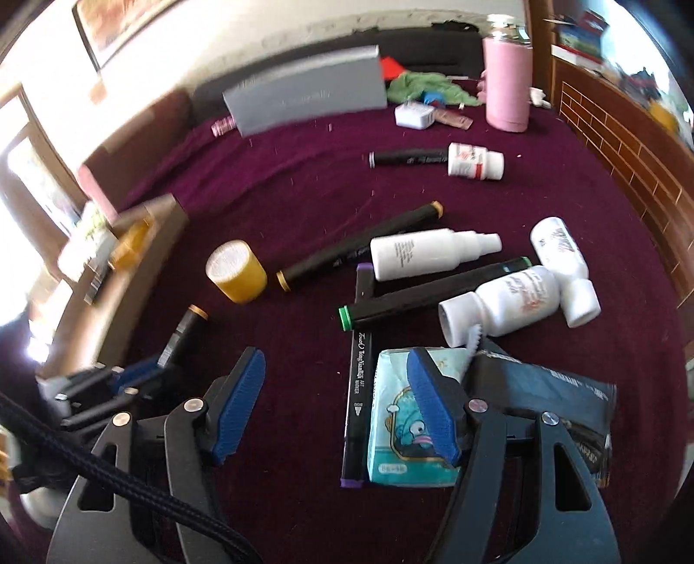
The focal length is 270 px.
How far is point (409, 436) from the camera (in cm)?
11.0
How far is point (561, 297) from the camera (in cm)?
12.9
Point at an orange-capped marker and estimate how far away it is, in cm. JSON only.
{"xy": [360, 247], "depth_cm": 19.6}
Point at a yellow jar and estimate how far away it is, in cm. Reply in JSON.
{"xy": [237, 271], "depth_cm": 18.4}
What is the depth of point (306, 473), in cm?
12.5
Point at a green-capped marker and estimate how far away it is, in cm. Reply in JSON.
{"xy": [434, 295], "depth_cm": 15.5}
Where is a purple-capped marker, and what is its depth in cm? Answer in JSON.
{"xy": [358, 382], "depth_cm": 13.9}
